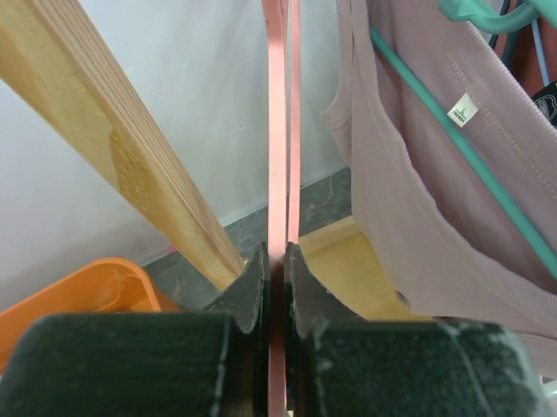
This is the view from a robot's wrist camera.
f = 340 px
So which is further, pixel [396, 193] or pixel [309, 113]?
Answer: Pixel [309, 113].
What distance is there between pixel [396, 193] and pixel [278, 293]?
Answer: Approximately 21.5 cm.
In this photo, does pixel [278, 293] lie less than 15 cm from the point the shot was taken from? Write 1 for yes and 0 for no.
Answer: 1
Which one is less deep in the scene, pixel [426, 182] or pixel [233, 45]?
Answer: Pixel [426, 182].
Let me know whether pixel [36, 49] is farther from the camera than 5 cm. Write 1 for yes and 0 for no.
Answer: 1
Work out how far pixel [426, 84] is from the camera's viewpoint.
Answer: Approximately 20.1 cm.
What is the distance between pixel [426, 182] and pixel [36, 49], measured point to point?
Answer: Approximately 23.5 cm.
